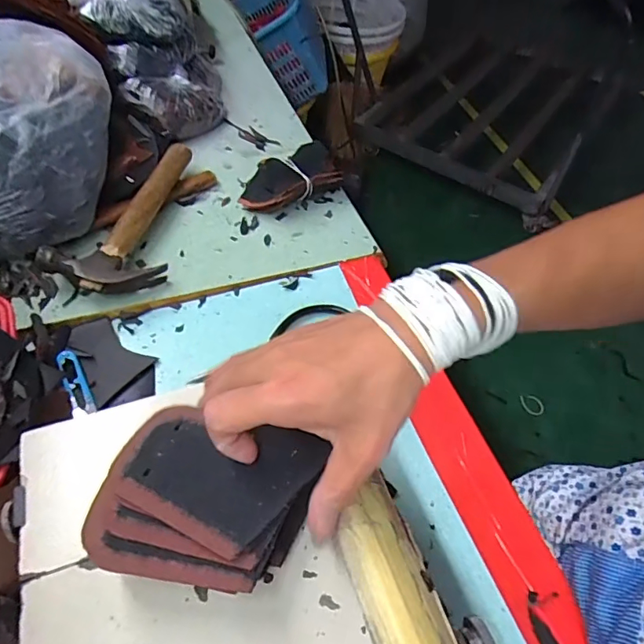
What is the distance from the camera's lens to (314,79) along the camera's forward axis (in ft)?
5.262

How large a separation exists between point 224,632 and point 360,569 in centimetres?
7.9

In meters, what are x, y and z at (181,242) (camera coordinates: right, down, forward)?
(-0.176, -0.100, 0.622)

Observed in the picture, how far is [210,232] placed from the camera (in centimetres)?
64.1

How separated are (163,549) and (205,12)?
3.340ft

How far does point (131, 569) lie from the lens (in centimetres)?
24.4

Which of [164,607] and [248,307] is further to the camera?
[248,307]

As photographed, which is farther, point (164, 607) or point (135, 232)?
point (135, 232)

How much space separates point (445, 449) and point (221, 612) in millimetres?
274

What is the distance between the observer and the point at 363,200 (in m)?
1.899

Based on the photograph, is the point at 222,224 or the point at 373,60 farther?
the point at 373,60

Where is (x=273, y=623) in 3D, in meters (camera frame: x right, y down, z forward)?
(-0.026, 0.160, 0.262)

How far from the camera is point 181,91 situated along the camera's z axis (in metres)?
0.725

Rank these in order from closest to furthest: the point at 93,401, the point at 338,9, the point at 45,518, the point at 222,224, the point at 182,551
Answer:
the point at 182,551 < the point at 45,518 < the point at 93,401 < the point at 222,224 < the point at 338,9

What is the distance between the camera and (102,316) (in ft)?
1.808

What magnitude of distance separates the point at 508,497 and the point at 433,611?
20.9 centimetres

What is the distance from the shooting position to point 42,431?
0.323 meters

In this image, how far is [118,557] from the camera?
0.808 ft

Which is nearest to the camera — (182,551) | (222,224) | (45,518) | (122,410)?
(182,551)

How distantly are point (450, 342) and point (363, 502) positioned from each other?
11.8 cm

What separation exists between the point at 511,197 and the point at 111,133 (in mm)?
1507

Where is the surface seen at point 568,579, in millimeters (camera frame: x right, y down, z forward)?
(201, 209, 402)

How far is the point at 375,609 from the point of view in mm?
268
